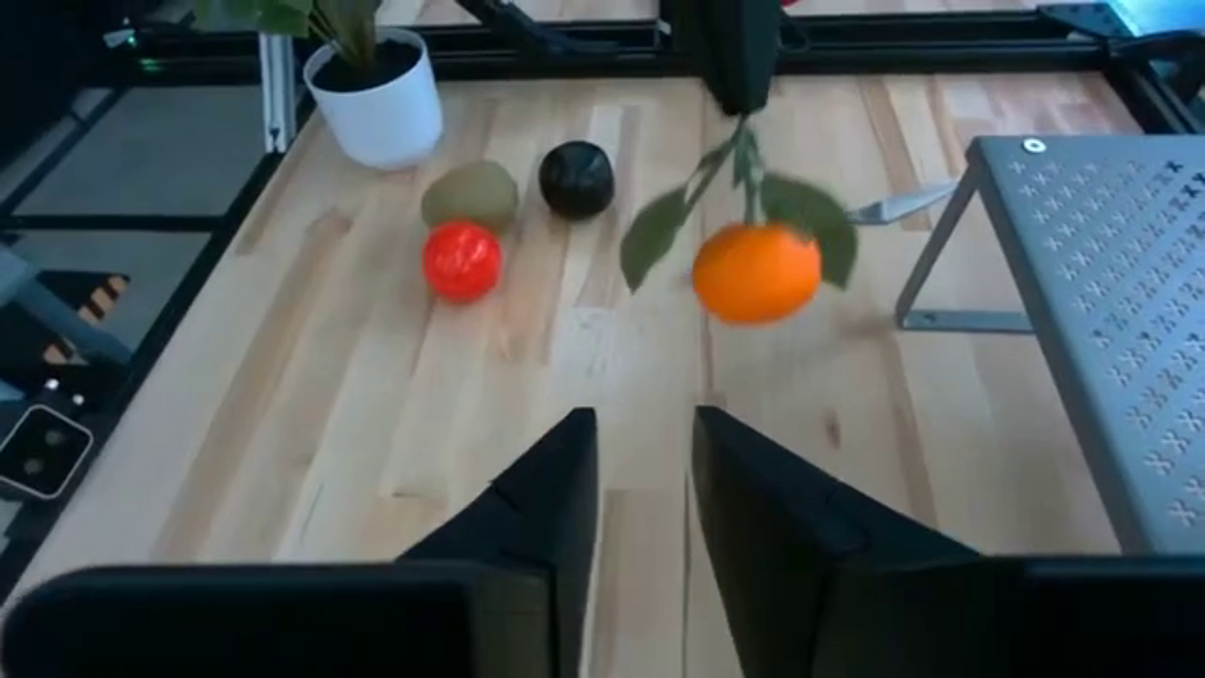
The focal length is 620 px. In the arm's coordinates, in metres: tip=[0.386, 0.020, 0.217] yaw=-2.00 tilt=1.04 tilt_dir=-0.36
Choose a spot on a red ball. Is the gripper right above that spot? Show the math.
Red ball: pixel (462, 251)
Spot straight below the gripper: below the picture
Error right in the picture: about -0.123 m
Error up in the picture: about 0.244 m
Picture right, in the arm's axes = (cos(yaw), sin(yaw)) = (cos(-2.00), sin(-2.00)) = (-0.416, -0.909)
Picture up, in the arm's axes = (-sin(yaw), cos(yaw)) = (0.909, -0.416)
Move = error right * picture right + error up * picture up = -0.123 * (-0.416, -0.909) + 0.244 * (0.909, -0.416) = (0.273, 0.010) m
New position = tip + move = (0.386, 0.020) + (0.273, 0.010) = (0.659, 0.030) m
Distance to move = sqrt(0.273^2 + 0.010^2) = 0.273 m
Lined up (within 0.02 m)? 0.273 >= 0.02, so no
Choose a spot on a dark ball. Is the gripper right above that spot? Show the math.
Dark ball: pixel (575, 166)
Spot straight below the gripper: below the picture
Error right in the picture: about -0.049 m
Error up in the picture: about 0.319 m
Picture right, in the arm's axes = (cos(yaw), sin(yaw)) = (cos(-2.00), sin(-2.00)) = (-0.416, -0.909)
Picture up, in the arm's axes = (-sin(yaw), cos(yaw)) = (0.909, -0.416)
Move = error right * picture right + error up * picture up = -0.049 * (-0.416, -0.909) + 0.319 * (0.909, -0.416) = (0.310, -0.088) m
New position = tip + move = (0.386, 0.020) + (0.310, -0.088) = (0.696, -0.068) m
Distance to move = sqrt(0.310^2 + (-0.088)^2) = 0.322 m
Lined up (within 0.02 m)? 0.322 >= 0.02, so no
